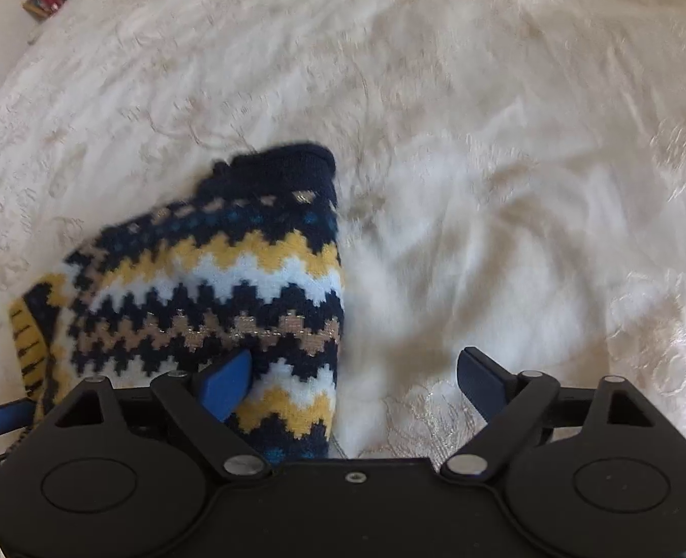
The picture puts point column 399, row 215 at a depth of 185 mm.
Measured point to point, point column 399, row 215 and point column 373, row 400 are 90 mm apart.
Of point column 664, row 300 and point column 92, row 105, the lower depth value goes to point column 664, row 300.
